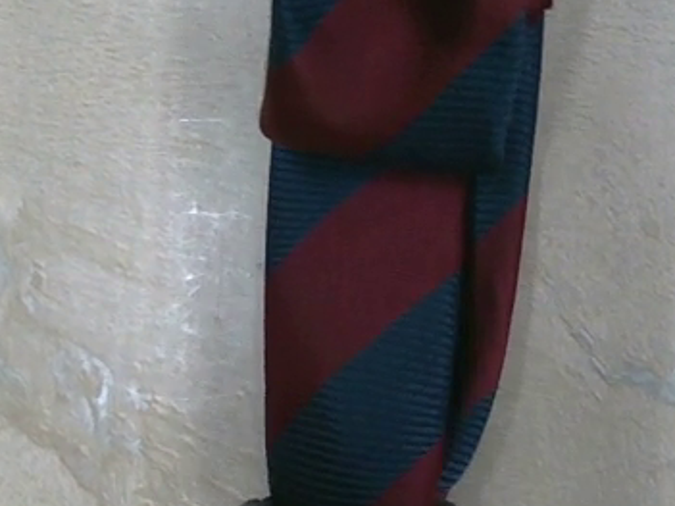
Find the real distance, not the image one, between the point at x=308, y=170 and the point at x=79, y=135.

2.2 inches.

depth of the point at x=518, y=276 relative to the point at x=335, y=49, how much more

1.1 inches.

Between the point at x=424, y=201 and the point at x=152, y=495, what's the distance?

3.2 inches.

what depth is the point at x=424, y=201 at

5.0 inches.

Is it the point at x=187, y=81 or the point at x=308, y=170 that's closer to the camera?

The point at x=308, y=170.

How far is the point at x=335, y=49 from the point at x=187, y=81?

1.9 inches.

